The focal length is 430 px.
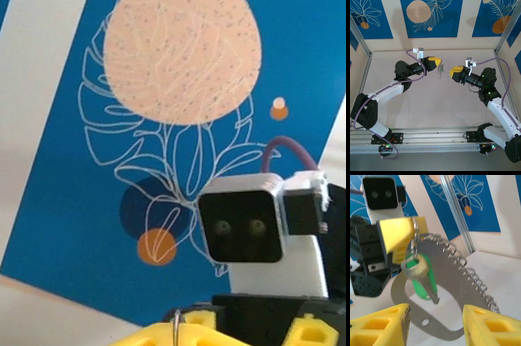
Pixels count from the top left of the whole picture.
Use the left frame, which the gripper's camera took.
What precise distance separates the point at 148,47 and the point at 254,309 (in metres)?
0.516

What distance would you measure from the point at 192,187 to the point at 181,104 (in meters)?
0.129

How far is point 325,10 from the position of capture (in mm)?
647

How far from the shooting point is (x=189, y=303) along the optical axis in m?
0.685

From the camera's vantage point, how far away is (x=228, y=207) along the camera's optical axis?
0.710 ft

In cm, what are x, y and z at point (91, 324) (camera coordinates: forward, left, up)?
(69.3, 13.3, -24.6)

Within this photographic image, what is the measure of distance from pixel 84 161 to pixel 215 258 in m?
0.479

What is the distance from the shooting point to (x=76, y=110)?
0.671 meters

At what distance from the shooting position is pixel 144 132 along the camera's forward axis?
0.669 meters

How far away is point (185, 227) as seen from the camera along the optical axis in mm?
677

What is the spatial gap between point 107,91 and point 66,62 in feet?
0.250

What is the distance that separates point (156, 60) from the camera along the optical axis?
2.169 ft

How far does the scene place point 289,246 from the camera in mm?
219

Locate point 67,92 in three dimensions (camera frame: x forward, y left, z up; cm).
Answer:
(66.9, 16.2, 12.4)

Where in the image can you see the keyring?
[175, 325]
